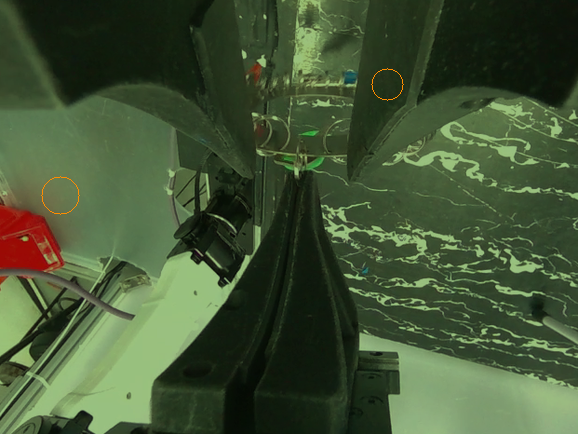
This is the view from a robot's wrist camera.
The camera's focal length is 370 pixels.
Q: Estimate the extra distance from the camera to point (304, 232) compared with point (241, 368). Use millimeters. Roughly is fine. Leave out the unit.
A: 50
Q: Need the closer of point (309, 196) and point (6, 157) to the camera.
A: point (309, 196)
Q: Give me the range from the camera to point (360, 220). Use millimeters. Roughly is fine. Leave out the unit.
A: 520
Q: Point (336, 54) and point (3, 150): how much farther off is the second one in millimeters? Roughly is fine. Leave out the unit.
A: 254
